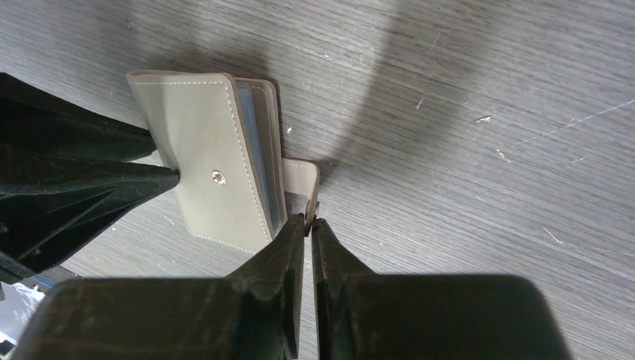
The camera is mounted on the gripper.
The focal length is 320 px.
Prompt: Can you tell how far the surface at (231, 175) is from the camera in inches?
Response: ~6.4 inches.

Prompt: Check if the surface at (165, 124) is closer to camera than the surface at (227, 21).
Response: Nope.

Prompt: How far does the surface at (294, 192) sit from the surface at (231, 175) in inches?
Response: ~1.5 inches.

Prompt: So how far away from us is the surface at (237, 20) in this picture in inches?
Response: ~5.5 inches.

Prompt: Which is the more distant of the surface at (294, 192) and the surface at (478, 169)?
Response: The surface at (294, 192).

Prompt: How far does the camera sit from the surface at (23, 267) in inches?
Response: ~5.4 inches.

